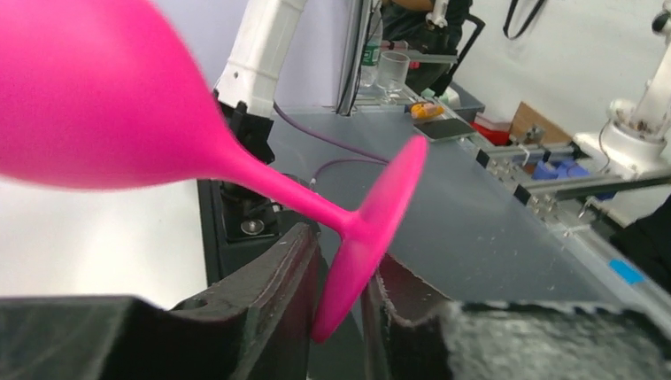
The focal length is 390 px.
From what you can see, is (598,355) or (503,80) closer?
(598,355)

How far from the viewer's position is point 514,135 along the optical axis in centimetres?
267.8

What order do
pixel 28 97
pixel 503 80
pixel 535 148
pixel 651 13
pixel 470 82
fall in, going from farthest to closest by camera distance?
1. pixel 470 82
2. pixel 503 80
3. pixel 651 13
4. pixel 535 148
5. pixel 28 97

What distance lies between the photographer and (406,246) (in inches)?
21.41

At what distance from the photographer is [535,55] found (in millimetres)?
2431

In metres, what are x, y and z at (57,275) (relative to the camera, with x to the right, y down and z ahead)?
(-0.308, 0.094, 0.433)

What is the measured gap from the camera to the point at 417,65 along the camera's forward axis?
142.0 cm

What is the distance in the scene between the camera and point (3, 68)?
0.098 m

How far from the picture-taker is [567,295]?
511 mm

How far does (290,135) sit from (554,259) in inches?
19.57

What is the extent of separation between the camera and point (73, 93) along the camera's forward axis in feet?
0.343

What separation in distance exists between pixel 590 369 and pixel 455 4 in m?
1.601

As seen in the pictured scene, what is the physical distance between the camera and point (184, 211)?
1.782 feet

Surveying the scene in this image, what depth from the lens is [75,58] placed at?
0.336 ft

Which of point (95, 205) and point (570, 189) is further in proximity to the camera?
point (570, 189)

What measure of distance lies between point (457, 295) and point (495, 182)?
0.315 meters

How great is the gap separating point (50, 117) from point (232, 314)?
0.084m

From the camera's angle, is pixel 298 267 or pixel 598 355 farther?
pixel 298 267

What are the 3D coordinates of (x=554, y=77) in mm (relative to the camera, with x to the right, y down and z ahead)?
(1362, -699, 2318)

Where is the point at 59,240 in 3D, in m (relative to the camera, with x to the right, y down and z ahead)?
(-0.334, 0.061, 0.472)

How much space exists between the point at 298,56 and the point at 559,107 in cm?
213.2

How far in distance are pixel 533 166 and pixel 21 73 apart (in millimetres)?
861

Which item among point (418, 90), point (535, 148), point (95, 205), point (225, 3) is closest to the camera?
point (95, 205)
